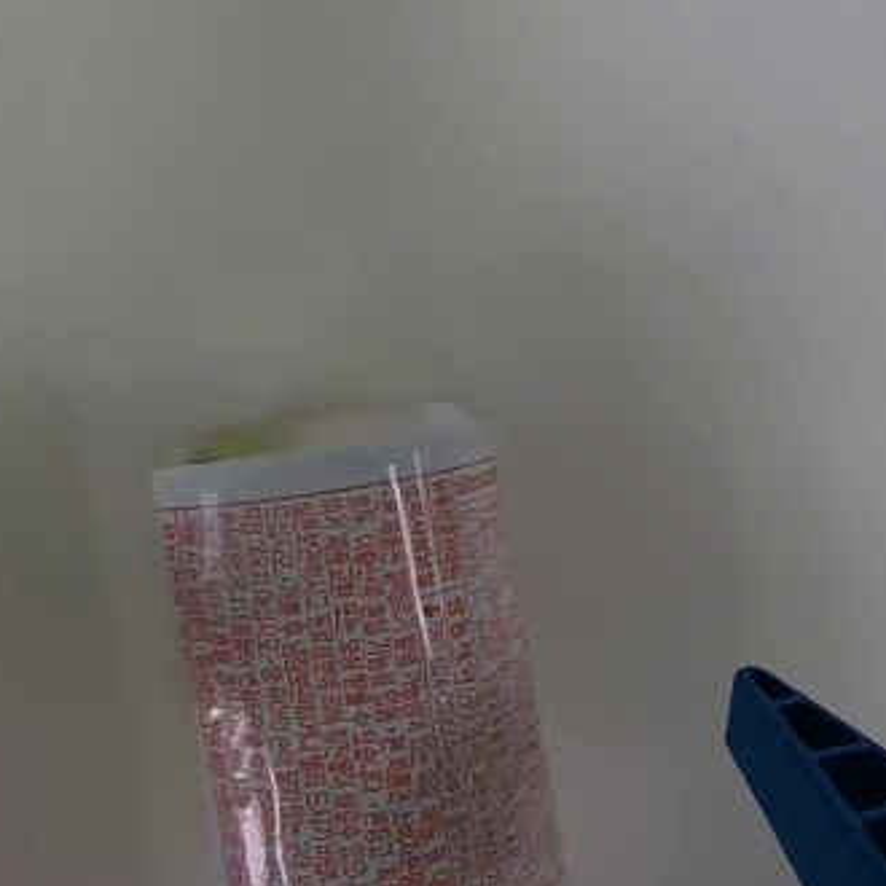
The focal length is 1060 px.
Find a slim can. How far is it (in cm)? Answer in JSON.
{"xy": [387, 806], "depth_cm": 13.6}
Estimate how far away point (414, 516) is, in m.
0.138
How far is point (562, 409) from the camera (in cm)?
18.7
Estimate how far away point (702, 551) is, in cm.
18.6
